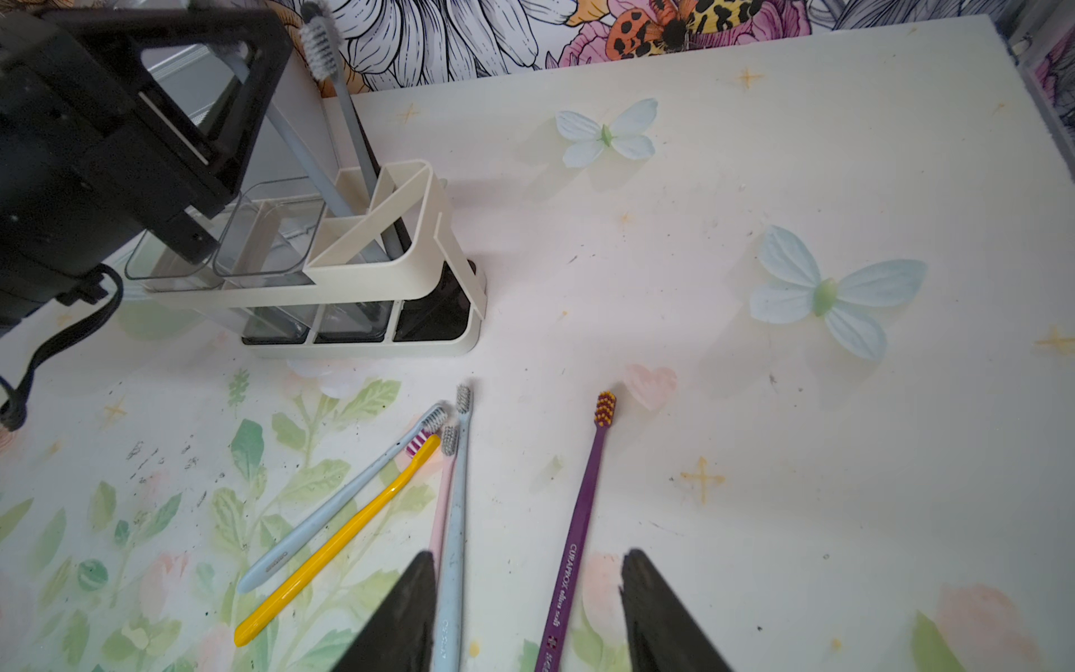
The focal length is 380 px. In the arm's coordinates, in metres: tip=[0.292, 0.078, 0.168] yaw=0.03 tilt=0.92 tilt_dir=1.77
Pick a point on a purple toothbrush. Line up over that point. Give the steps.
Purple toothbrush: pixel (582, 513)
Going straight down, the gripper lands at: (583, 552)
Gap right in the image ~ 0.001 m
Gap up in the image ~ 0.021 m
Image right, in the arm's axes = (cos(yaw), sin(yaw)) = (cos(0.03), sin(0.03)) = (1.000, 0.030)
Image up, in the arm's axes = (-sin(yaw), cos(yaw)) = (-0.030, 1.000)
Move = gap right * image right + gap up * image up = 0.001 * (1.000, 0.030) + 0.021 * (-0.030, 1.000) = (0.000, 0.021) m
Goal = tip + move = (0.292, 0.078) + (0.000, 0.021) = (0.292, 0.099) m
Length of the move = sqrt(0.000**2 + 0.021**2) = 0.021 m
Already lined up (within 0.02 m)? 0.021 >= 0.02, so no
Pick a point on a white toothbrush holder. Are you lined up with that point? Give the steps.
White toothbrush holder: pixel (372, 279)
Going straight down, the gripper lands at: (583, 552)
Gap right in the image ~ -0.114 m
Gap up in the image ~ 0.139 m
Image right, in the arm's axes = (cos(yaw), sin(yaw)) = (cos(0.03), sin(0.03)) = (1.000, 0.030)
Image up, in the arm's axes = (-sin(yaw), cos(yaw)) = (-0.030, 1.000)
Move = gap right * image right + gap up * image up = -0.114 * (1.000, 0.030) + 0.139 * (-0.030, 1.000) = (-0.118, 0.136) m
Goal = tip + move = (0.292, 0.078) + (-0.118, 0.136) = (0.174, 0.214) m
Length of the move = sqrt((-0.118)**2 + 0.136**2) = 0.180 m
Lined up (within 0.02 m)? 0.180 >= 0.02, so no
